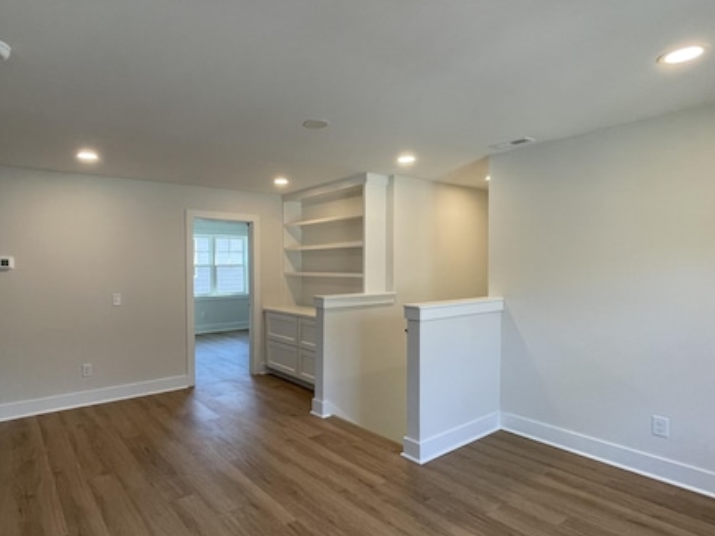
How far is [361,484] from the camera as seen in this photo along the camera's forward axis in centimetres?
266

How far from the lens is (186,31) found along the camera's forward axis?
1.65 m

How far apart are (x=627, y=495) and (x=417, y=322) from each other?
5.24 feet

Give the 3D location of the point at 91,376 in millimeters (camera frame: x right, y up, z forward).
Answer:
(-2712, -1097, 3944)

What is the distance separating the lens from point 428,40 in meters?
1.83

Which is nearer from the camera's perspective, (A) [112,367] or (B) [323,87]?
(B) [323,87]

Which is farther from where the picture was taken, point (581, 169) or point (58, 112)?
point (581, 169)

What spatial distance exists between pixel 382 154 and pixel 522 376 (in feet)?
7.13

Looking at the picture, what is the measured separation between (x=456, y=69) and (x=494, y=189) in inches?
72.6

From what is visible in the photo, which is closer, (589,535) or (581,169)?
(589,535)

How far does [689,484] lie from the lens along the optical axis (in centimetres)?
286

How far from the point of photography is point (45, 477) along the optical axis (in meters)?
2.52

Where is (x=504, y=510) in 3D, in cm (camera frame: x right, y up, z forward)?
(81, -138, 248)

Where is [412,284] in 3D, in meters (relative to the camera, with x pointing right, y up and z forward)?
(0.57, -0.19, 4.79)

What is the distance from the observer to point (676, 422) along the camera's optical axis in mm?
2911

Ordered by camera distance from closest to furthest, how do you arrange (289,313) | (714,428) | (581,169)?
(714,428), (581,169), (289,313)

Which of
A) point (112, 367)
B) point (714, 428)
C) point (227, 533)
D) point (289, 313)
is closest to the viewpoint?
point (227, 533)

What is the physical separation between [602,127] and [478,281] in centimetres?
264

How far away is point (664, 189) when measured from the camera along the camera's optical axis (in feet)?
9.76

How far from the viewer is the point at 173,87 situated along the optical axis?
2127 millimetres

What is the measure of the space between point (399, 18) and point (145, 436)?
11.1ft

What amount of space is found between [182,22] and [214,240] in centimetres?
781

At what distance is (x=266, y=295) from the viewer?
536cm
